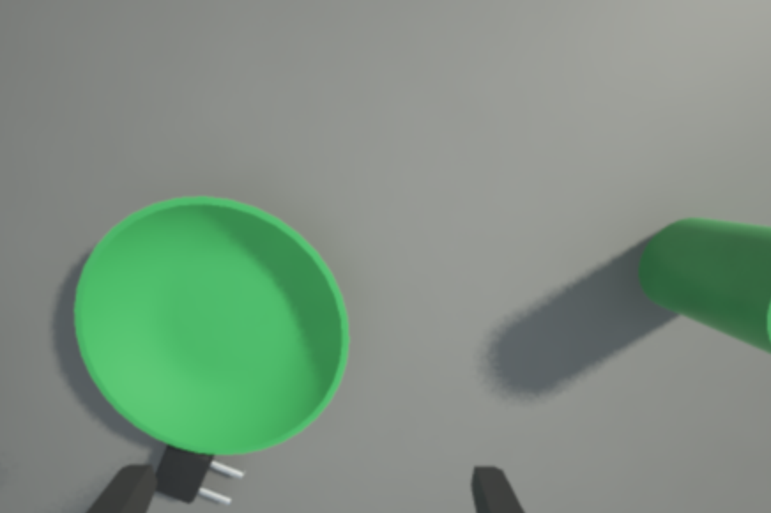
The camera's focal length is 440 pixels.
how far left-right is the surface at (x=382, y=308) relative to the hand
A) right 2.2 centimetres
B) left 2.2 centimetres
A)
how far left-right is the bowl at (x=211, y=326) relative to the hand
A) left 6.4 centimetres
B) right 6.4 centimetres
A)
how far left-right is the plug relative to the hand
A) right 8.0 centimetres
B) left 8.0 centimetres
B)
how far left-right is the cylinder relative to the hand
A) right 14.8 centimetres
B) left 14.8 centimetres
A)
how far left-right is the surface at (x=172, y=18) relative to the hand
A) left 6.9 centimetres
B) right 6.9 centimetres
A)
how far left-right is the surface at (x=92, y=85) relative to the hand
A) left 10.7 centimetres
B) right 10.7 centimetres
A)
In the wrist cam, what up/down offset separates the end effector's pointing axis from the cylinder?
up 1.1 centimetres
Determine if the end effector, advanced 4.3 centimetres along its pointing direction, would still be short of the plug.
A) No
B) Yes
B)
